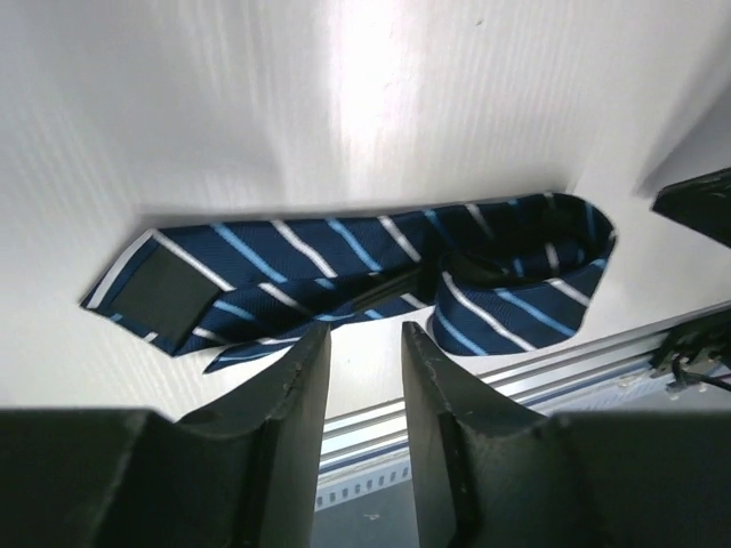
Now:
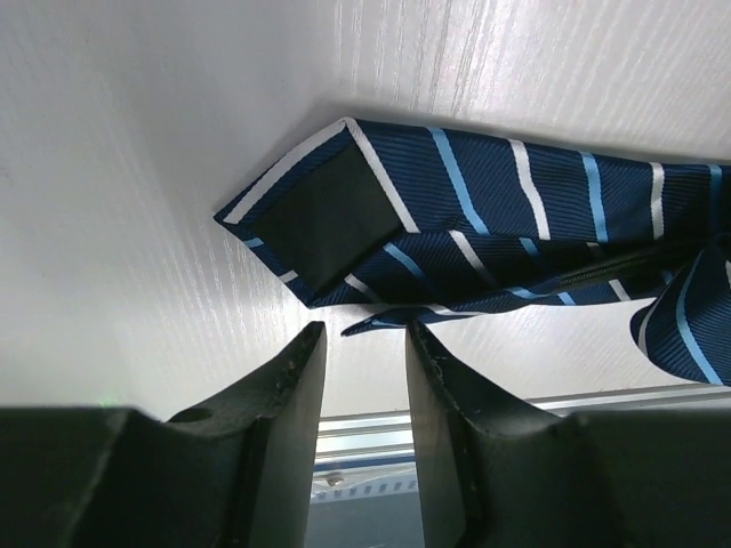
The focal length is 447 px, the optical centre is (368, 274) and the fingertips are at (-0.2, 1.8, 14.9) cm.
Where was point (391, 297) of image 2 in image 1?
[235, 337]
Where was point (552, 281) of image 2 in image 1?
[347, 305]
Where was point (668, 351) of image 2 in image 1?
[446, 339]
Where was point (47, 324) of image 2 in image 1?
out of view
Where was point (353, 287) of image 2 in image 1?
[201, 336]
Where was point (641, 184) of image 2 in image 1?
[379, 230]
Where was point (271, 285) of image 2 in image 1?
[140, 346]
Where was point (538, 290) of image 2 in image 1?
[339, 313]
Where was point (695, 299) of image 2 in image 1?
[446, 300]
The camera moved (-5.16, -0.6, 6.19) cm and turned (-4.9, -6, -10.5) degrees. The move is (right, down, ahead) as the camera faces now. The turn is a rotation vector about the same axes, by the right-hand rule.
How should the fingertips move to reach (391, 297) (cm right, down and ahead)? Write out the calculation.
Same point in image 1: (235, 337)
Lens distortion: small
Corrected for the turn = (235, 337) rotated by (4.9, 6, 10.5) degrees = (280, 277)
Shift in x = 280 - 391 = -111 px
Pixels from centre = 280 - 368 = -88 px
Depth = (focal length * move right - pixels from centre * move ahead) / shift = (447 * (-5.16) - (-88) * 6.19) / (-111) = (-2306.52 - (-544.72)) / (-111) = -1761.8 / (-111) = 15.9 cm
Right of the camera = (x - centre x) * depth / focal length = (391 - 368) * 15.9 / 447 = 0.8 cm
Down from the camera = (y - centre y) * depth / focal length = (297 - 274) * 15.9 / 447 = 0.8 cm
From the fingertips = (right, down, depth) - fingertips = (0.8, 0.8, 15.9) - (-0.2, 1.8, 14.9) = (1.0, -1.0, 1.0) cm
If I closed now, would that point be between the fingertips? maybe
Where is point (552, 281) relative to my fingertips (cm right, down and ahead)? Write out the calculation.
Same point in image 1: (347, 305)
Lens distortion: small
Corrected for the turn = (347, 305) rotated by (4.9, 6, 10.5) degrees = (392, 267)
Shift in x = 392 - 552 = -160 px
Pixels from centre = 392 - 368 = 24 px
Depth = (focal length * move right - pixels from centre * move ahead) / shift = (447 * (-5.16) - 24 * 6.19) / (-160) = (-2306.52 - 148.56) / (-160) = -2455.08 / (-160) = 15.3 cm
Right of the camera = (x - centre x) * depth / focal length = (552 - 368) * 15.3 / 447 = 6.3 cm
Down from the camera = (y - centre y) * depth / focal length = (281 - 274) * 15.3 / 447 = 0.2 cm
From the fingertips = (right, down, depth) - fingertips = (6.3, 0.2, 15.3) - (-0.2, 1.8, 14.9) = (6.5, -1.6, 0.4) cm
If I closed now, would that point be between the fingertips? no
